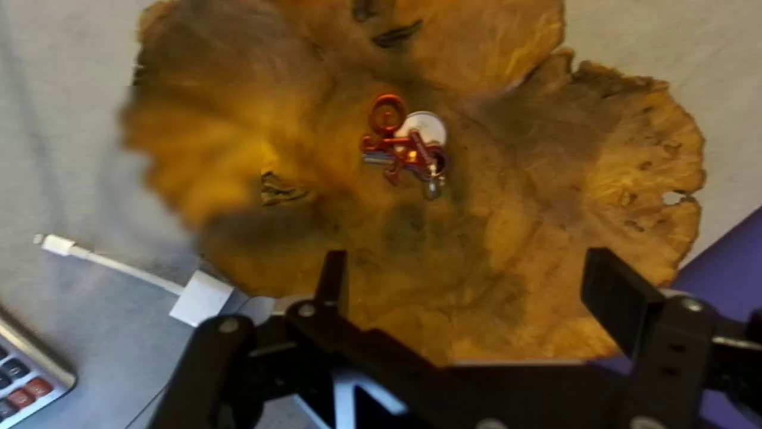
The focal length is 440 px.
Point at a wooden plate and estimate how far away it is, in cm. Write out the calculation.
Position in the image: (536, 196)
Edges: (131, 182), (704, 182)
Size in pixels = 704 - 131 = 573 px
True size ≈ 32.8 cm
Distance = focal length * true size / size in pixels = 440 * 32.8 / 573 = 25.2 cm
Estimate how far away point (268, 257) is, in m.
0.245
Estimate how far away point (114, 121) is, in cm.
24.7
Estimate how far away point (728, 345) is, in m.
0.110
